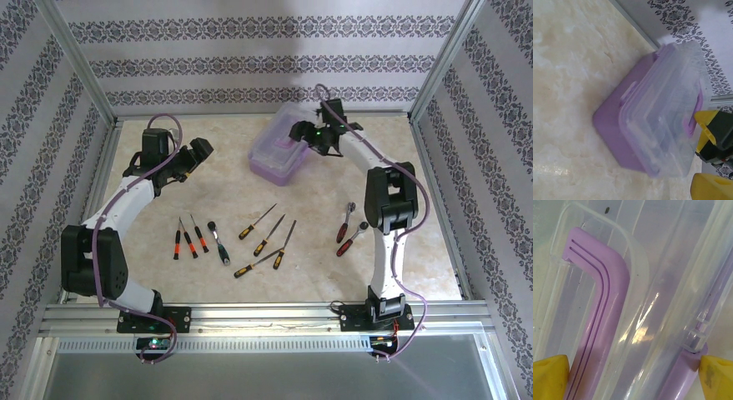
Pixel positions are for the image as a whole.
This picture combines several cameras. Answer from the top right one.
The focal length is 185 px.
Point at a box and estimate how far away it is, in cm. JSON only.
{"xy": [658, 112], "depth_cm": 28.5}
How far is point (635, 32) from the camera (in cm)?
43.2
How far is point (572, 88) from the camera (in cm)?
29.0
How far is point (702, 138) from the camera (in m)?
0.38
